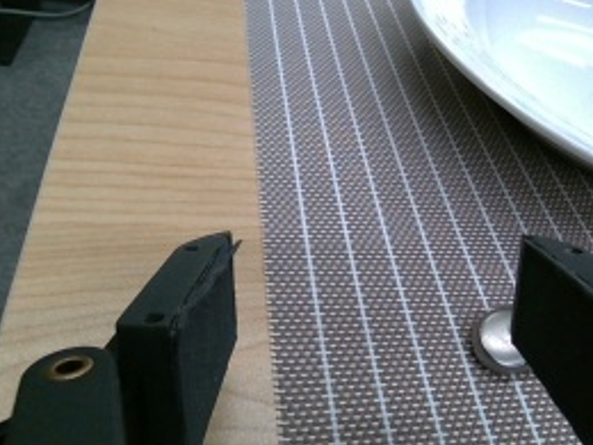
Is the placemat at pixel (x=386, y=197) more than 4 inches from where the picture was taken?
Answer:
Yes
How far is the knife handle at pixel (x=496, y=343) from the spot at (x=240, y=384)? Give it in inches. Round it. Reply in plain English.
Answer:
The straight-line distance between the knife handle at pixel (x=496, y=343) and the spot at (x=240, y=384) is 3 inches.
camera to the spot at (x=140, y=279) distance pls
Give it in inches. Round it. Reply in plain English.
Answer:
By my estimate, the spot at (x=140, y=279) is 5 inches from the camera.
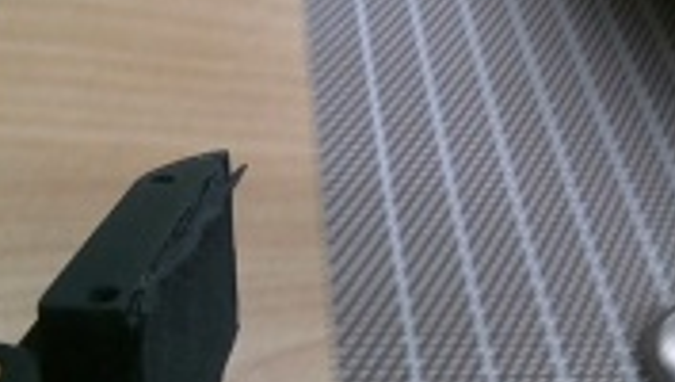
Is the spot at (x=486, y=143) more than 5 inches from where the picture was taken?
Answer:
Yes
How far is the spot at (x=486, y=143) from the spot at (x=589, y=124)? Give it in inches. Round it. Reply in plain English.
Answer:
The straight-line distance between the spot at (x=486, y=143) and the spot at (x=589, y=124) is 1 inch.
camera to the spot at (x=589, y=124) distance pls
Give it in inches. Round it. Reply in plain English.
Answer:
By my estimate, the spot at (x=589, y=124) is 7 inches from the camera.
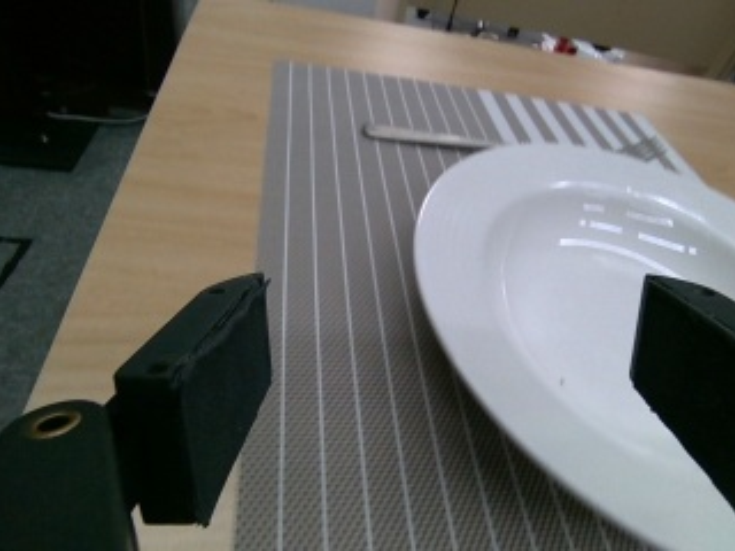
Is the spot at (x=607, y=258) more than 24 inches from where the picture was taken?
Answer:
No
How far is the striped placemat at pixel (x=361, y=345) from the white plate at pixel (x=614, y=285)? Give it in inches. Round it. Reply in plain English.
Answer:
The straight-line distance between the striped placemat at pixel (x=361, y=345) and the white plate at pixel (x=614, y=285) is 5 inches.
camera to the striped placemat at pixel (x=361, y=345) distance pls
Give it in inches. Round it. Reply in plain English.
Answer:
By my estimate, the striped placemat at pixel (x=361, y=345) is 8 inches from the camera.
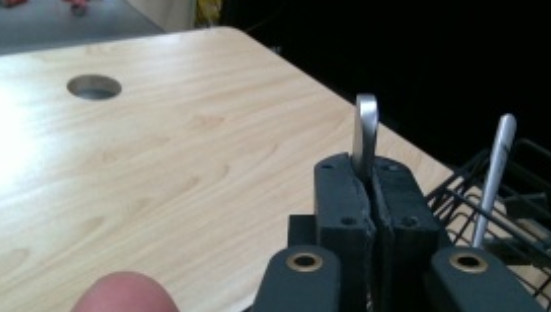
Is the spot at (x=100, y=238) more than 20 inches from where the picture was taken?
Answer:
No
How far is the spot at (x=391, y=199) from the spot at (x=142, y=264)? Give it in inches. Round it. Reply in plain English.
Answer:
The straight-line distance between the spot at (x=391, y=199) and the spot at (x=142, y=264) is 10 inches.
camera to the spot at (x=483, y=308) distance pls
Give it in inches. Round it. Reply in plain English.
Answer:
By my estimate, the spot at (x=483, y=308) is 2 inches from the camera.
